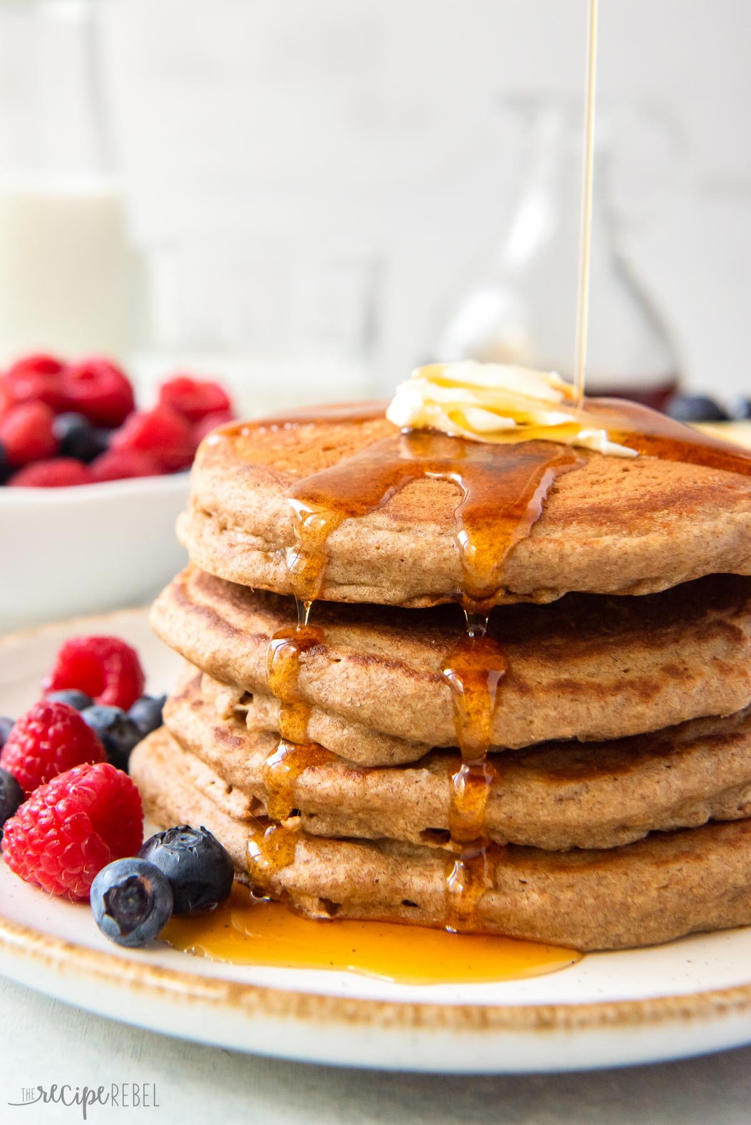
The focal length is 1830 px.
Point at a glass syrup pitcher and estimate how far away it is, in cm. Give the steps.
Position in the image: (549, 273)
Edges: (544, 99), (587, 391)
Size in pixels = √((587 − 544)² + (391 − 99)²) = 295 px
Physical size ≈ 9.4 cm
Distance from the camera = focal length × physical size / size in pixels = 1830 × 9.4 / 295 = 58.3 cm
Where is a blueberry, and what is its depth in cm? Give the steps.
Position in the image: (191, 866)
Edges: (160, 833), (223, 901)
Size in pixels = √((223 − 160)² + (901 − 833)²) = 93 px
Physical size ≈ 1.4 cm
Distance from the camera = focal length × physical size / size in pixels = 1830 × 1.4 / 93 = 27.5 cm
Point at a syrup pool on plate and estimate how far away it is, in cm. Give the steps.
Position in the image: (355, 944)
Edges: (169, 927), (571, 964)
Size in pixels = √((571 − 169)² + (964 − 927)²) = 404 px
Physical size ≈ 6.1 cm
Distance from the camera = focal length × physical size / size in pixels = 1830 × 6.1 / 404 = 27.6 cm
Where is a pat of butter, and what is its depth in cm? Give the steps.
Position in the image: (497, 405)
Edges: (397, 390), (634, 450)
Size in pixels = √((634 − 397)² + (450 − 390)²) = 244 px
Physical size ≈ 4.2 cm
Distance from the camera = focal length × physical size / size in pixels = 1830 × 4.2 / 244 = 31.5 cm
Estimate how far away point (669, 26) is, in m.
0.690
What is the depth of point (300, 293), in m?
0.657
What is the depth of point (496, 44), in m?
0.726
